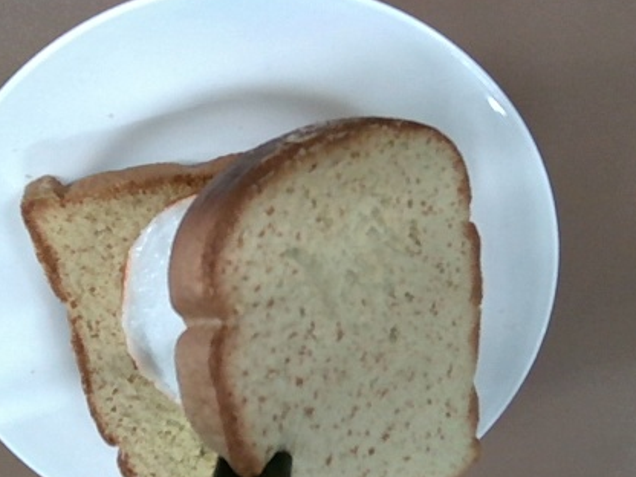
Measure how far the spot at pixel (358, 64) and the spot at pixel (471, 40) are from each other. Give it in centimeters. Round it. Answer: 6 cm.
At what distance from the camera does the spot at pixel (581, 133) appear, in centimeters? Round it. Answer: 25 cm.
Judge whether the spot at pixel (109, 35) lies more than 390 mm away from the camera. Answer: No.
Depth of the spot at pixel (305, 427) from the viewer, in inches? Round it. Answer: 6 in.
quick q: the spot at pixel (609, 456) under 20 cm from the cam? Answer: No.
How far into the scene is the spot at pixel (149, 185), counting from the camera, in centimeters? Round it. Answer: 19 cm.
